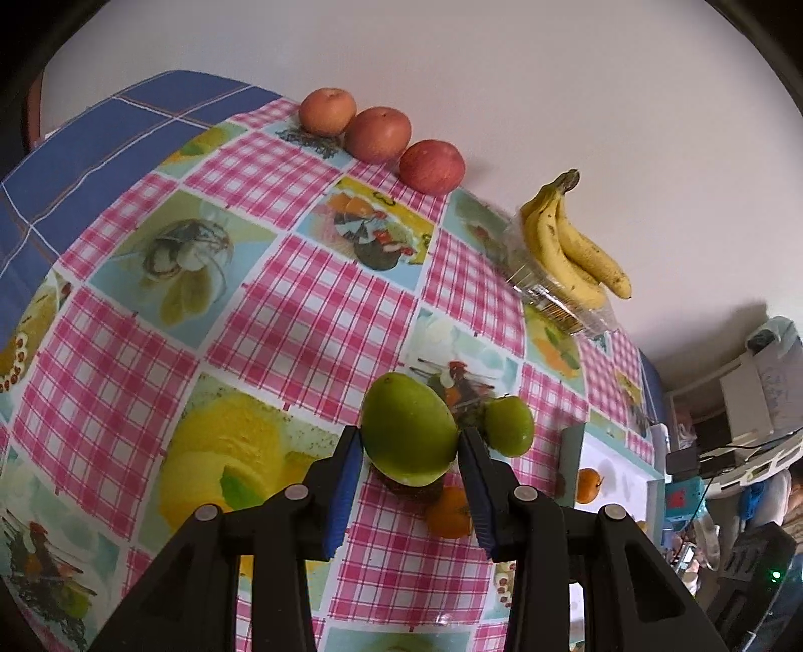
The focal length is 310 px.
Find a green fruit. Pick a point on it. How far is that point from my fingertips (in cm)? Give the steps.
Where the fingertips would meet: pixel (406, 433), depth ≈ 13.1 cm
Green fruit: pixel (408, 429), depth ≈ 10.5 cm
Ahead = object depth - fingertip depth = 10.5 - 13.1 = -2.6 cm
Right of the fingertips ≈ 0.1 cm
Down from the fingertips ≈ -0.8 cm
Straight-line distance = √(ahead² + right² + down²) = √((-2.6)² + 0.1² + (-0.8)²) = 2.7 cm
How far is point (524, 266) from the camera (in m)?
0.309
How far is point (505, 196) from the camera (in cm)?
40.0
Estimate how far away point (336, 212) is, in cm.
25.3
